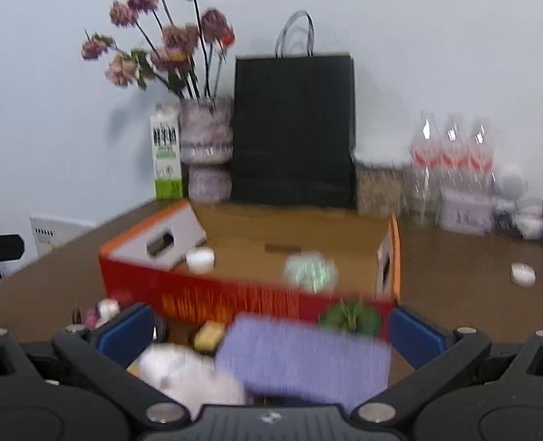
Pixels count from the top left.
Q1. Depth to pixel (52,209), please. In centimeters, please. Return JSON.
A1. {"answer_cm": 119.7}

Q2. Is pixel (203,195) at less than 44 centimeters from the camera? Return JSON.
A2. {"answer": false}

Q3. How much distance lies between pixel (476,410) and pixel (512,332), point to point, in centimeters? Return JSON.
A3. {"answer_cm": 38.3}

